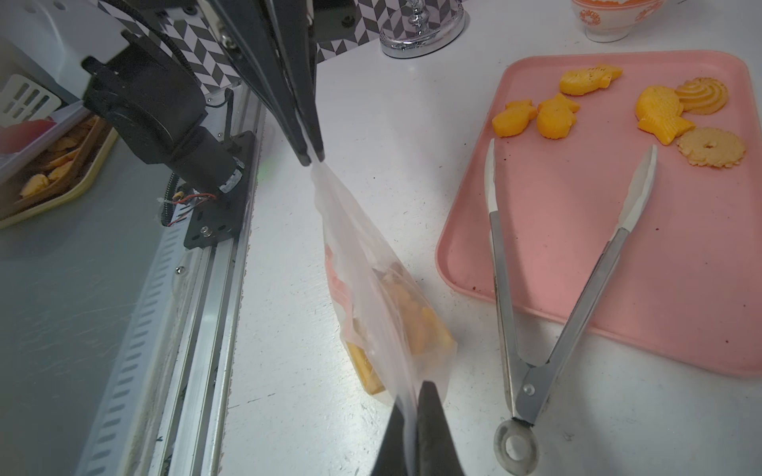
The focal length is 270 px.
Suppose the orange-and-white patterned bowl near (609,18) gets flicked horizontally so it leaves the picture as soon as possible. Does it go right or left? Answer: Right
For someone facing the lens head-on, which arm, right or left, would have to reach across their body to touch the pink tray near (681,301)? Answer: Right
